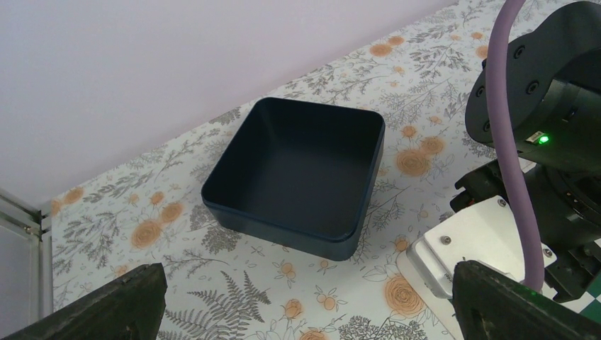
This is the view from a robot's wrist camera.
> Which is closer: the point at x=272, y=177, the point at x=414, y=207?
the point at x=414, y=207
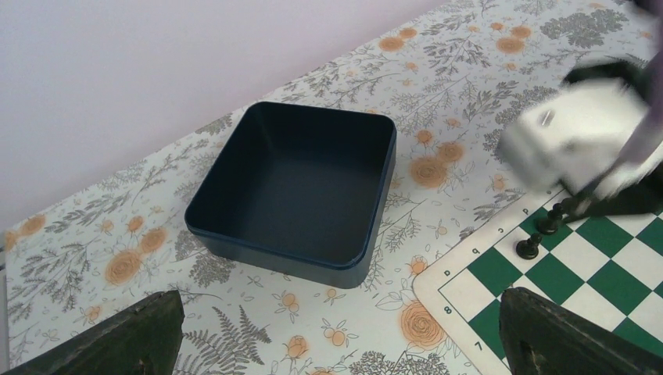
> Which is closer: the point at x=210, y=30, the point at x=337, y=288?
the point at x=337, y=288
